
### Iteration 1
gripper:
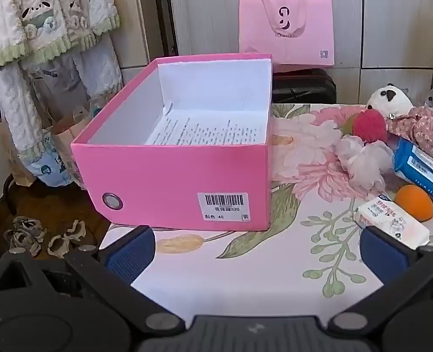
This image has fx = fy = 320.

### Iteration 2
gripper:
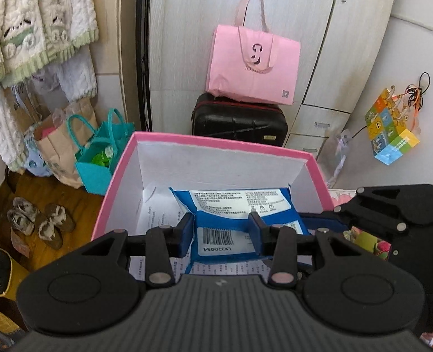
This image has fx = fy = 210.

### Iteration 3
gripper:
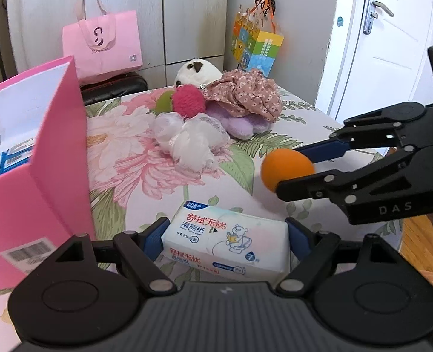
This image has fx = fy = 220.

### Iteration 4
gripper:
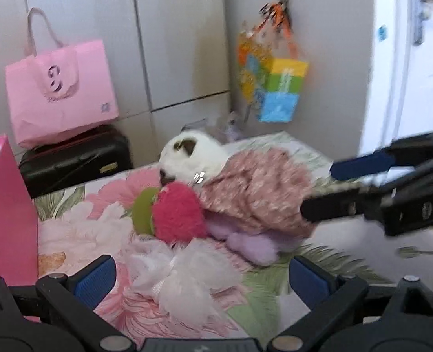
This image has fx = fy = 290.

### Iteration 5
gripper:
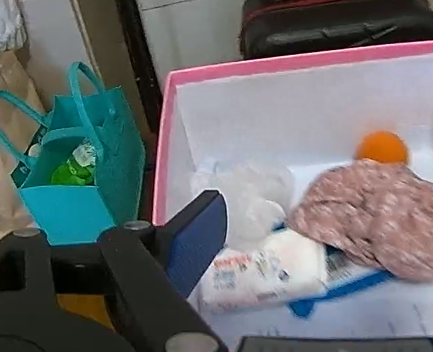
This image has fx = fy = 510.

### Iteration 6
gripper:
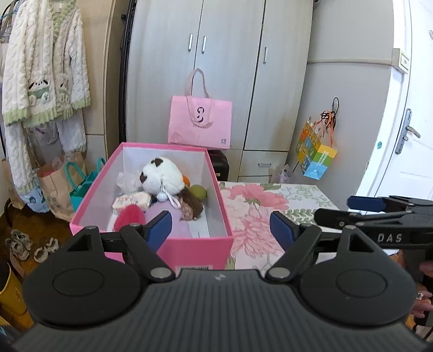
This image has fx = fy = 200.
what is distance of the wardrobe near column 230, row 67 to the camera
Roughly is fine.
1.00 meters
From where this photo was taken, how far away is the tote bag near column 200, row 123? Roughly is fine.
0.99 meters
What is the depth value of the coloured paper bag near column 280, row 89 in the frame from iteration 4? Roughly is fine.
0.76 meters
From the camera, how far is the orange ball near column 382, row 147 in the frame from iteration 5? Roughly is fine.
0.35 meters
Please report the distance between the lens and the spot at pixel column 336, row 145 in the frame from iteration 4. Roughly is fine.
0.74 meters
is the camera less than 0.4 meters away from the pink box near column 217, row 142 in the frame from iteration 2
Yes
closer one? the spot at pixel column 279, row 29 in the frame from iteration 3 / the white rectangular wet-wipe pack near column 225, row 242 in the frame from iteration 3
The white rectangular wet-wipe pack near column 225, row 242 in the frame from iteration 3
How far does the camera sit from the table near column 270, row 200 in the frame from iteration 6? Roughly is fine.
0.51 meters
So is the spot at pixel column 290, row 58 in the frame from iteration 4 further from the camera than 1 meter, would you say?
No
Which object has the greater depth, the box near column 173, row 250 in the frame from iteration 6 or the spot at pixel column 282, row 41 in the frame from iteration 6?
The spot at pixel column 282, row 41 in the frame from iteration 6
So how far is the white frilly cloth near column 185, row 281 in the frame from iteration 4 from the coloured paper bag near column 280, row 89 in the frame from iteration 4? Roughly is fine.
0.68 meters
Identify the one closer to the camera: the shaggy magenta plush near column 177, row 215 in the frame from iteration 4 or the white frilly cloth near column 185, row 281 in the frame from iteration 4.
The white frilly cloth
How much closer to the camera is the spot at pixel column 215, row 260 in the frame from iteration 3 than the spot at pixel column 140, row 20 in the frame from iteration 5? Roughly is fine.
0.91 meters
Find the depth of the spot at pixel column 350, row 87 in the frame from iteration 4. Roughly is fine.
0.65 meters
